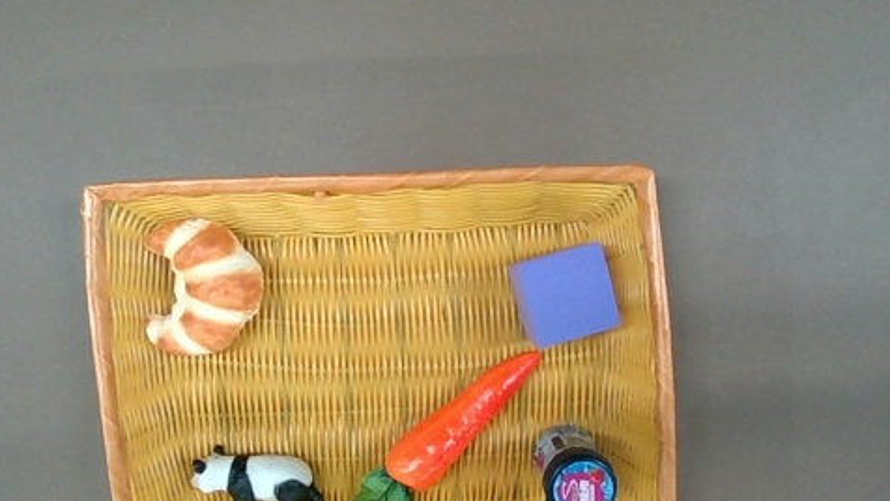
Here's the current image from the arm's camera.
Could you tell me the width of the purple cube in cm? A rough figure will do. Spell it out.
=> six centimetres
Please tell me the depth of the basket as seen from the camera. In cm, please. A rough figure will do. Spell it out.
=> fifty-six centimetres
